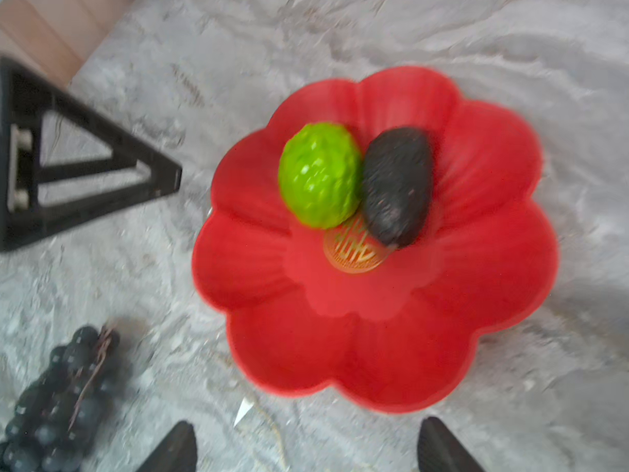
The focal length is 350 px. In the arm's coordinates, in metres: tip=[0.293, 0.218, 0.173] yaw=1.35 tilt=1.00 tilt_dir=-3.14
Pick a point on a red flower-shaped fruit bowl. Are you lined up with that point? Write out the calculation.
Red flower-shaped fruit bowl: at (368, 361)
Spot straight below the gripper: (380, 439)
Error right in the picture: about 0.000 m
Error up in the picture: about 0.042 m
Picture right, in the arm's axes = (cos(yaw), sin(yaw)) = (cos(1.35), sin(1.35)) = (0.219, 0.976)
Picture up, in the arm's axes = (-sin(yaw), cos(yaw)) = (-0.976, 0.219)
Move = error right * picture right + error up * picture up = 0.000 * (0.219, 0.976) + 0.042 * (-0.976, 0.219) = (-0.041, 0.009) m
Target = tip + move = (0.293, 0.218) + (-0.041, 0.009) = (0.252, 0.227) m
Length of the move = sqrt((-0.041)^2 + 0.009^2) = 0.042 m
Lined up (within 0.02 m)? 0.042 >= 0.02, so no
